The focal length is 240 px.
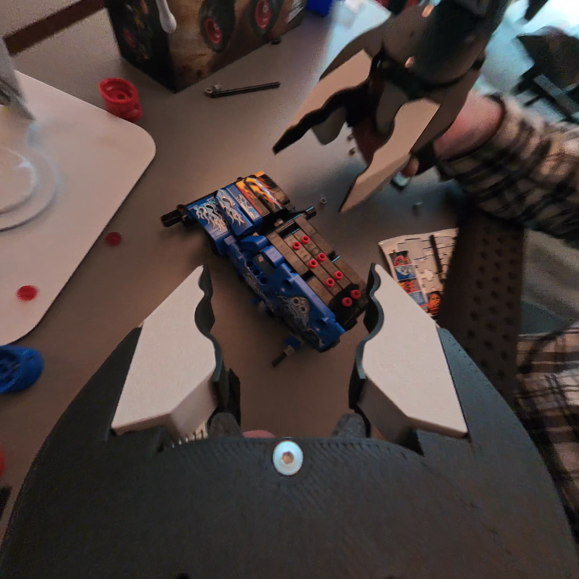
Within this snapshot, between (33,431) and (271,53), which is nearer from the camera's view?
(33,431)

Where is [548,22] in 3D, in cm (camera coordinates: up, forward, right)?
(283.8, 258.5, 275.8)

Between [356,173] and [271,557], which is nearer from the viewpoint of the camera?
[271,557]

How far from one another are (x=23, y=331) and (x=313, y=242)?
0.698 feet

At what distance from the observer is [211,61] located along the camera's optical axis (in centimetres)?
27.8

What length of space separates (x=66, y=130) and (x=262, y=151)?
0.18 metres

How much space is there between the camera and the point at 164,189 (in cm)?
23.4

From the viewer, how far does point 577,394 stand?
241 millimetres

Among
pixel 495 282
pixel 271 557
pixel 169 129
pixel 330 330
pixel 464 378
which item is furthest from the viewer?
pixel 495 282

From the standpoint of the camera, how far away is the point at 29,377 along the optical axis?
6.35 inches

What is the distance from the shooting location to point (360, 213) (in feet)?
0.96

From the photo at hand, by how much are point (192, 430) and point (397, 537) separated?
53 millimetres

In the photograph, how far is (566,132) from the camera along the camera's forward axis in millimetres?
264

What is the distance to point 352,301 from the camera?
0.500ft

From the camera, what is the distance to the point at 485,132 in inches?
9.77

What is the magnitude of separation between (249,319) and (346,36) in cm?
48.8

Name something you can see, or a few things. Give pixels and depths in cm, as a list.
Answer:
- grey table (194,147): 25.6 cm

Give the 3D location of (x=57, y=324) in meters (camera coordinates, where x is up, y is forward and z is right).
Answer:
(-0.026, 0.181, -0.173)
